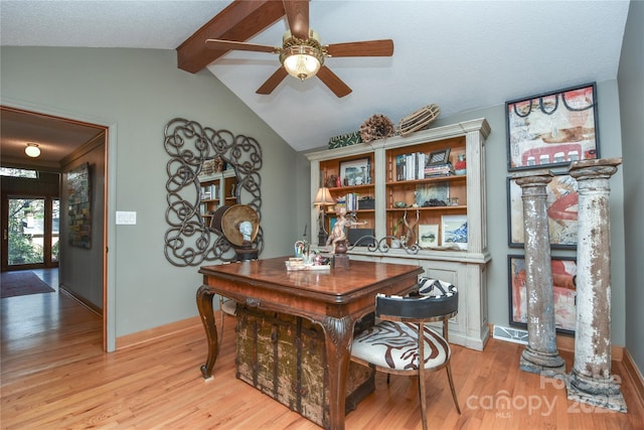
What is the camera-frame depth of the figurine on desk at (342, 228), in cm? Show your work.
Edge pixels: (331, 253), (365, 221)
Physical size across the view ~ 34.4 cm
Apparent size = sqrt((365 - 331)**2 + (253 - 221)**2) = 47 px
Focal length ~ 290 px
Depth = focal length * physical size / apparent size = 290 * 34.4 / 47 = 212.3 cm
